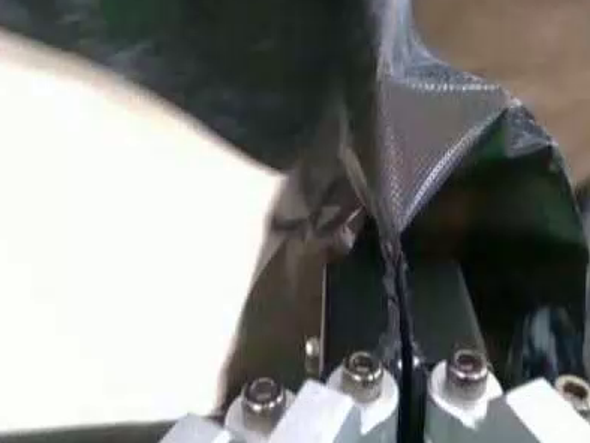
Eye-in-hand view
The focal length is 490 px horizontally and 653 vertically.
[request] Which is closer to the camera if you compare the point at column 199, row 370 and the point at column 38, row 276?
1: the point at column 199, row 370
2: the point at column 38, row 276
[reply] 2
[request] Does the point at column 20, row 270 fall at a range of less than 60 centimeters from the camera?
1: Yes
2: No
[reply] 1
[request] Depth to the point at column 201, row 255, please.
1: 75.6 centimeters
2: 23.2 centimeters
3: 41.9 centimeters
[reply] 3
